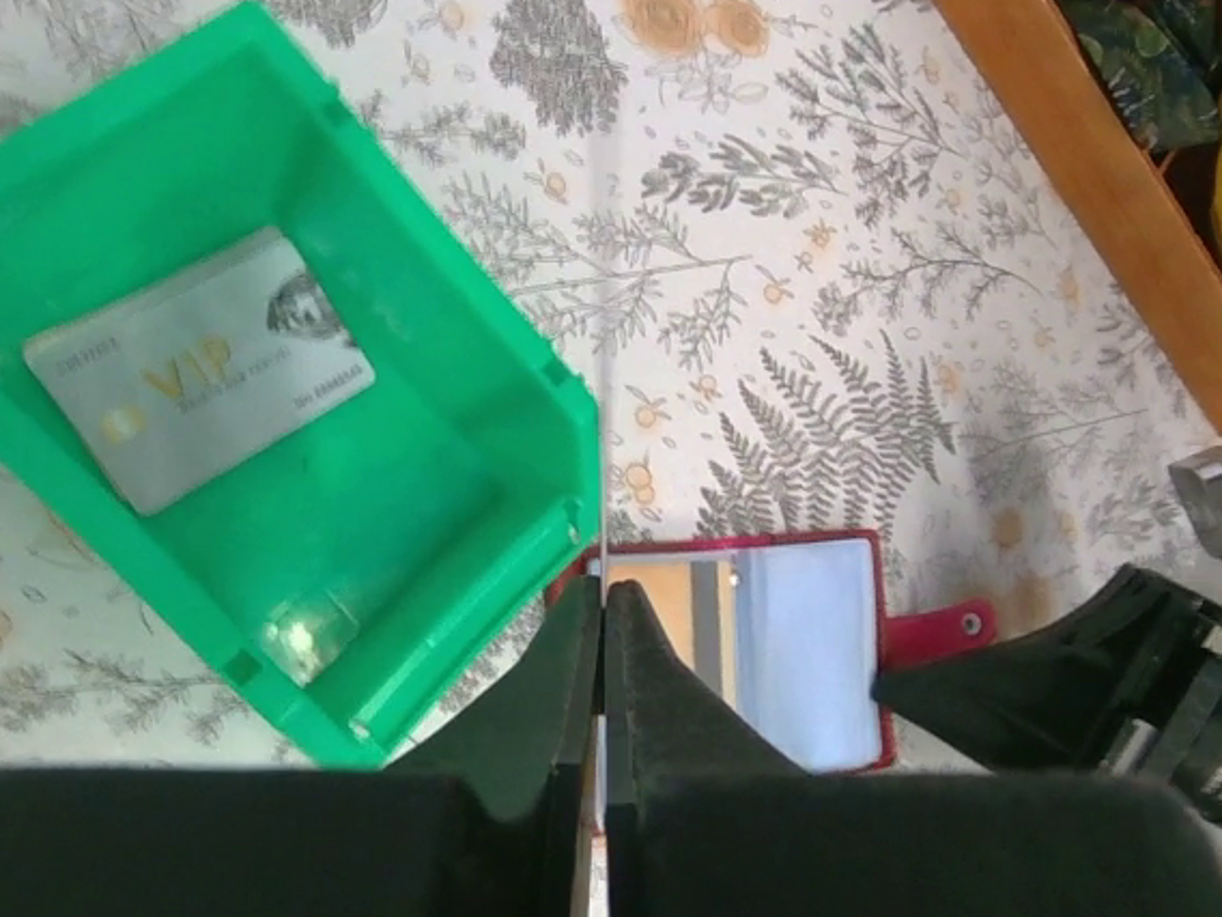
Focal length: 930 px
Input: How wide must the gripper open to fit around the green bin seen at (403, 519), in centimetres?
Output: 11.6 centimetres
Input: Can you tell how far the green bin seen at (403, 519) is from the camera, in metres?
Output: 0.313 metres
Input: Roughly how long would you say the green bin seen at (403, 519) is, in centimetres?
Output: 17.7 centimetres
